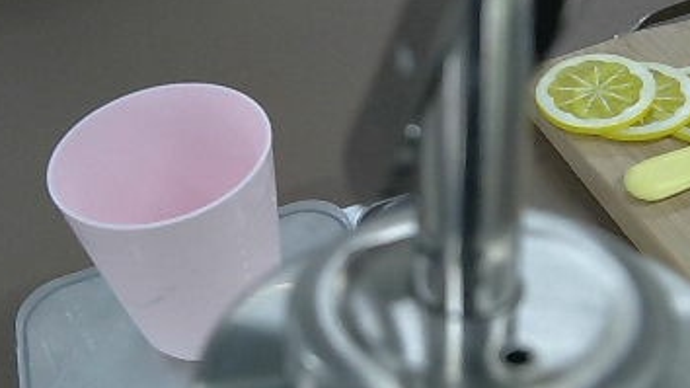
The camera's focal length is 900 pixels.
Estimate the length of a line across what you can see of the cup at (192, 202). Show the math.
Real span ≈ 6.9 cm
Opposite edges: (98, 266), (271, 150)
Span in the image = √((271 - 98)² + (266 - 150)²) = 208 px
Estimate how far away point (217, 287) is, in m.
0.307
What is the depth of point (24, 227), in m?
0.466
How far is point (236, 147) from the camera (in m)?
0.333
